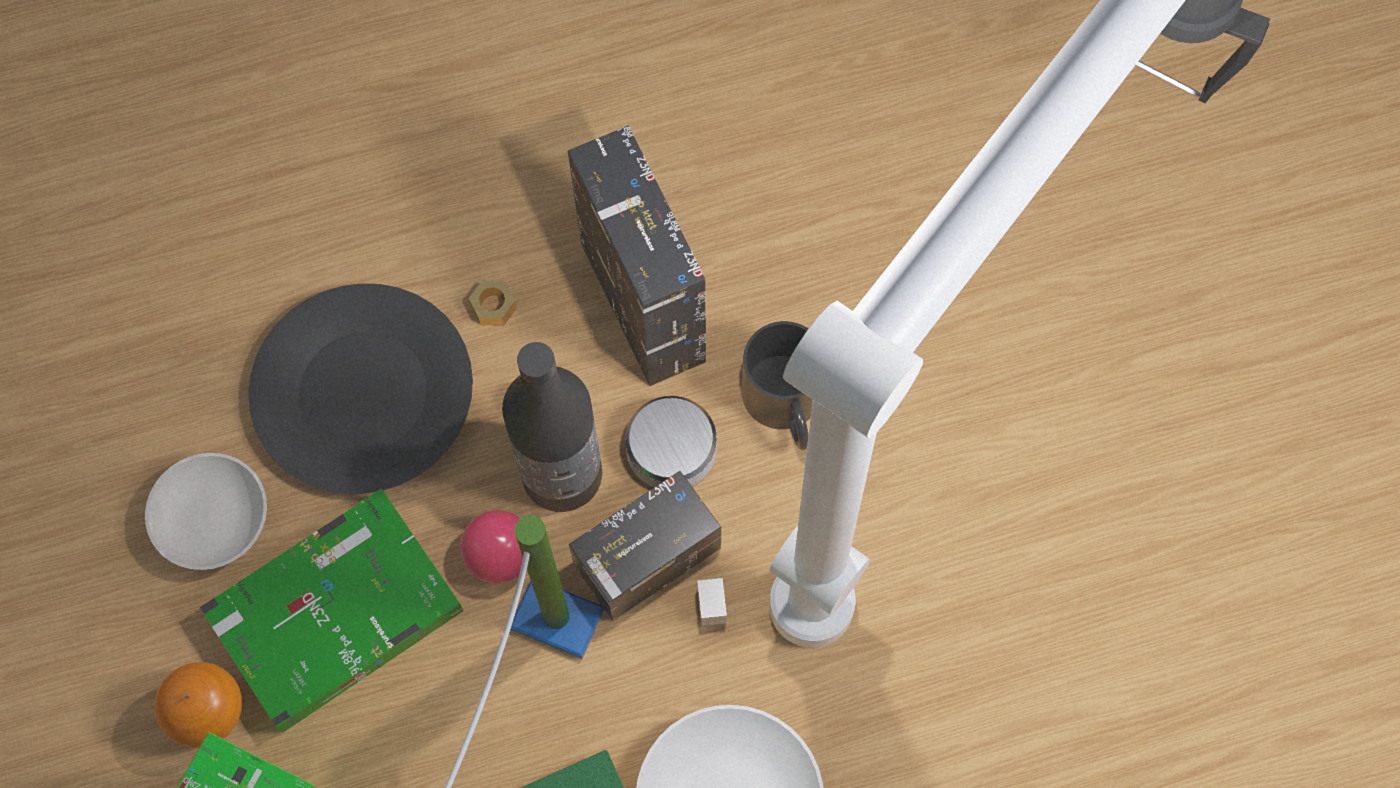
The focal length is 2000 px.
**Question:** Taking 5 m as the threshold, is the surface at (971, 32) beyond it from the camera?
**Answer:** nope

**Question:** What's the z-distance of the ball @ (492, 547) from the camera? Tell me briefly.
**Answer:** From where the picture was taken, the ball @ (492, 547) is about 1.78 m away.

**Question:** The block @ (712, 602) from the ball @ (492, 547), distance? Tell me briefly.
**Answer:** distance from the block @ (712, 602) to the ball @ (492, 547) is roughly 0.20 m

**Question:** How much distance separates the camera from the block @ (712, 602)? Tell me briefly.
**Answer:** The block @ (712, 602) appears at a camera distance of 1.80 m.

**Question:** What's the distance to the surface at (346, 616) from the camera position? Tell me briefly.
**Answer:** The surface at (346, 616) is at a depth of 1.79 m.

